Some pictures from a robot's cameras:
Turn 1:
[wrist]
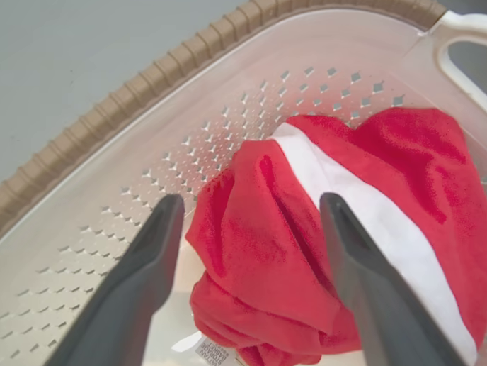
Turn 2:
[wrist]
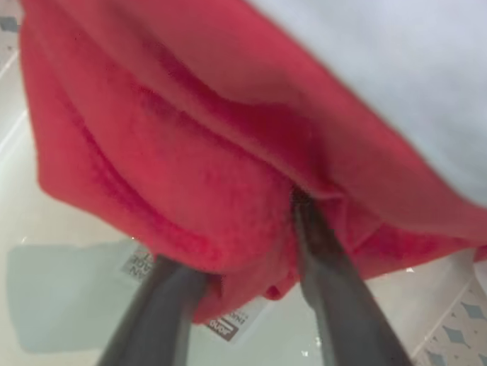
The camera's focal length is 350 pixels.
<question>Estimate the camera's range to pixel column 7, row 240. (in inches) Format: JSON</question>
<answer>{"value_in": 5.6}</answer>
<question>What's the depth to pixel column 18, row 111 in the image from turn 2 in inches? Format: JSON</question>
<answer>{"value_in": 5.3}</answer>
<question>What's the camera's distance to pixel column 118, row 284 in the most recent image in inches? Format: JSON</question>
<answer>{"value_in": 5.8}</answer>
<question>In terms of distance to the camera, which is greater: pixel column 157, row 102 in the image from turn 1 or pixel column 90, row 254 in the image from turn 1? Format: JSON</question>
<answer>{"value": "pixel column 90, row 254 in the image from turn 1"}</answer>
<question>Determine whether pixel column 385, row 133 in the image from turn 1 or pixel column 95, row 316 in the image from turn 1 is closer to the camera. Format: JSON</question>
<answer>{"value": "pixel column 95, row 316 in the image from turn 1"}</answer>
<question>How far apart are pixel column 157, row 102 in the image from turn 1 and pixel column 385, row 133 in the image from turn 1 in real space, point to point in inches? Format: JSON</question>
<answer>{"value_in": 4.2}</answer>
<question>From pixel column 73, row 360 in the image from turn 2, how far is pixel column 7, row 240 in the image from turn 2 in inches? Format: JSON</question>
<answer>{"value_in": 2.3}</answer>
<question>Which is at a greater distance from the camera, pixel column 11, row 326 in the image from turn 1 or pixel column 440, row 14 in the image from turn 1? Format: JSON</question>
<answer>{"value": "pixel column 11, row 326 in the image from turn 1"}</answer>
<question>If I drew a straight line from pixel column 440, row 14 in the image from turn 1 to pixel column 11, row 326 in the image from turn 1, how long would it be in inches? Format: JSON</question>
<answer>{"value_in": 9.6}</answer>
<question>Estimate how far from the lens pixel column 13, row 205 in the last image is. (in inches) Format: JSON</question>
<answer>{"value_in": 5.5}</answer>
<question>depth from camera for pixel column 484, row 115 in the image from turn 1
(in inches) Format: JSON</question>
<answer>{"value_in": 5.9}</answer>
